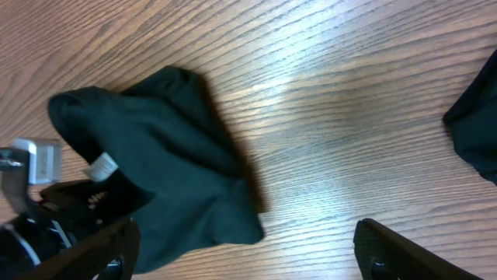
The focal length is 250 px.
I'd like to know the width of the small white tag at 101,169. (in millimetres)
32 millimetres
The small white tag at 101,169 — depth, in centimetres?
27.7 centimetres
